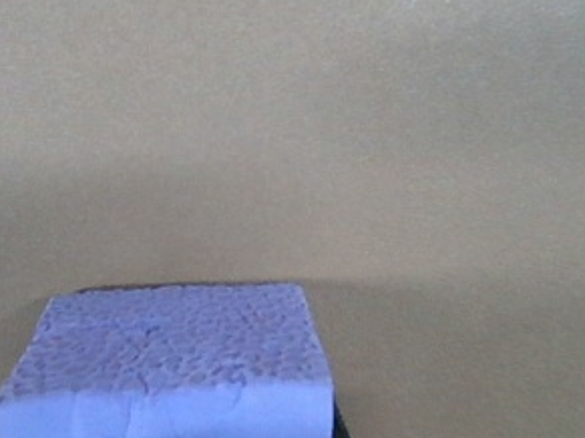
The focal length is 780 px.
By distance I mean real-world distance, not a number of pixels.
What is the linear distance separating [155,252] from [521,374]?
0.307ft

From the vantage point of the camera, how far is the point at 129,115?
0.584 feet

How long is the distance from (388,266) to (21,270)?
88 mm

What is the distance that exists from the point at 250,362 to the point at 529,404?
9.4 cm

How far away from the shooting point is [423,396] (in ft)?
0.650

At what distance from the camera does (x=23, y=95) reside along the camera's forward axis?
0.576ft

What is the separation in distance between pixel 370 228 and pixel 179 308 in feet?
0.168

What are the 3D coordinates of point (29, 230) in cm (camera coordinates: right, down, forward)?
(-6.3, 0.3, 18.3)

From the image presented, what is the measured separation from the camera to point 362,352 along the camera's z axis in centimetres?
19.5

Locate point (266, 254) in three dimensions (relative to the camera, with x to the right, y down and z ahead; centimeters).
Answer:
(-0.6, 0.8, 18.7)

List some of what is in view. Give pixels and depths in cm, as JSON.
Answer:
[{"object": "purple block", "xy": [163, 404], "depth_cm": 12.4}]

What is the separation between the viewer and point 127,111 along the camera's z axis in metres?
0.178

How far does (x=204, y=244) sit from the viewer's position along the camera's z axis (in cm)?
18.6

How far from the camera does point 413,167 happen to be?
185 millimetres

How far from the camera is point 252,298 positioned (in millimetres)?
170
